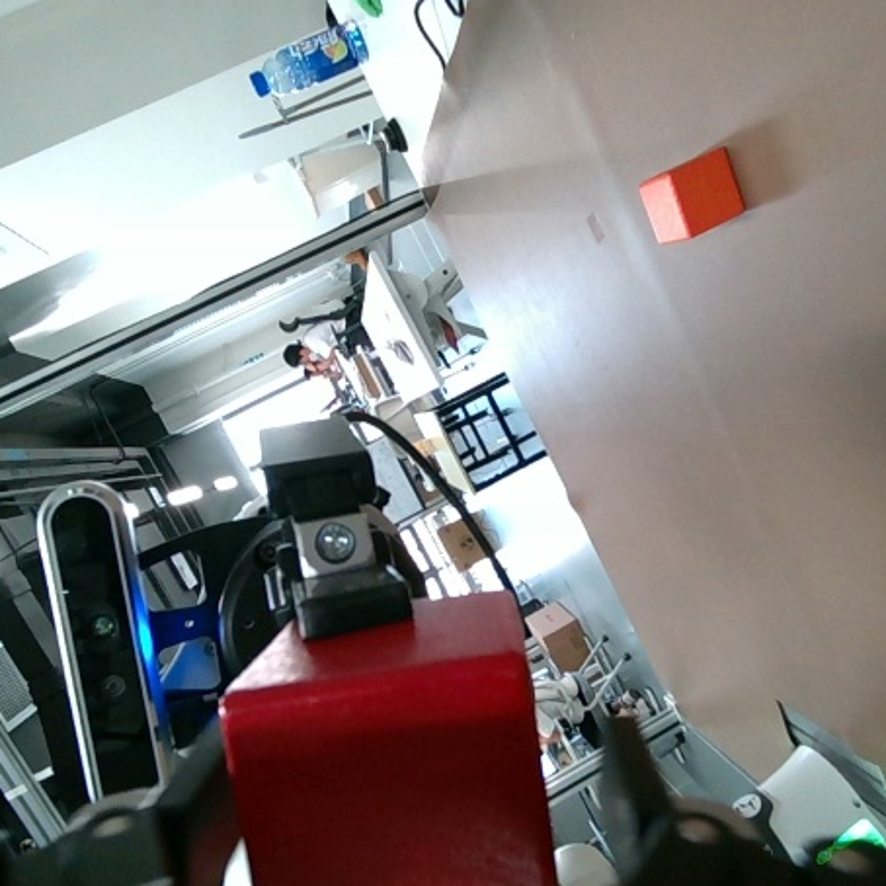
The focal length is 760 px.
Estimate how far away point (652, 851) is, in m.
0.108
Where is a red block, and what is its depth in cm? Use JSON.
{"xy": [385, 742], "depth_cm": 12.8}
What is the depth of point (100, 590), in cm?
23.6
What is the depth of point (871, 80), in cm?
40.0
